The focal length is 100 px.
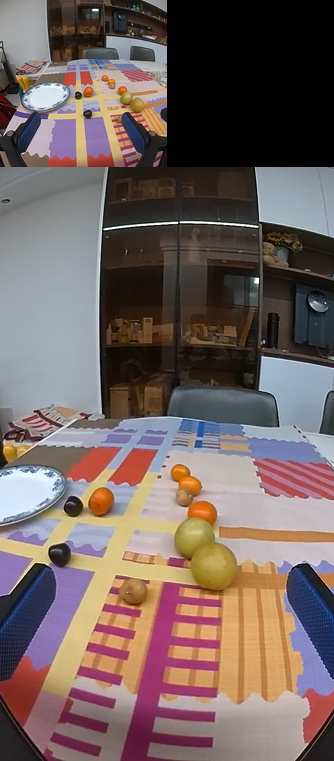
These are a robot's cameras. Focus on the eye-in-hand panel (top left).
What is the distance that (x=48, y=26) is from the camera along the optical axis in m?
1.205

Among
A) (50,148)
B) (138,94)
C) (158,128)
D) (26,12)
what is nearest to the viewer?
(50,148)

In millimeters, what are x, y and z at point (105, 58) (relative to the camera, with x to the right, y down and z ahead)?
(214, -246, 917)

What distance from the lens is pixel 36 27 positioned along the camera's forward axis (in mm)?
1419

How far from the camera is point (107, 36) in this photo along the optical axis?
1.234 meters

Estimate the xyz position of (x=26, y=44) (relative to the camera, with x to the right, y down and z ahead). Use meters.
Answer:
(-1.083, -0.743, 1.536)

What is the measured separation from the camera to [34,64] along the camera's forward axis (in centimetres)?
149.8

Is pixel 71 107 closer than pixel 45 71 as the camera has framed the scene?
Yes

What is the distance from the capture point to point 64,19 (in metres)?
1.225

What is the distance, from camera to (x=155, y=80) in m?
0.513

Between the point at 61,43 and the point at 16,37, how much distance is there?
3.262ft

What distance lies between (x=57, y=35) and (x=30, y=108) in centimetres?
130.6

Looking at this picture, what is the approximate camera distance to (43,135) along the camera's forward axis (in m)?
0.235

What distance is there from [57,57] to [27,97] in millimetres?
1235

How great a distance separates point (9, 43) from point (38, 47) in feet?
2.349

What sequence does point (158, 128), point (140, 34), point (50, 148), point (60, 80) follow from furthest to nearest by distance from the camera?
1. point (140, 34)
2. point (60, 80)
3. point (158, 128)
4. point (50, 148)

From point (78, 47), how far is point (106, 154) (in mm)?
1430

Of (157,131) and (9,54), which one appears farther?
(9,54)

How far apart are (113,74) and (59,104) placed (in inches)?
15.40

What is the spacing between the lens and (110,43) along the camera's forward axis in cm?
128.9

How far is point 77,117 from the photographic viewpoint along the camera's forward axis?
0.991 ft

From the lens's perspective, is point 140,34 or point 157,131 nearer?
point 157,131

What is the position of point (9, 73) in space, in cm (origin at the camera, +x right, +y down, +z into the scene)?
(-148.8, -19.8, 155.8)
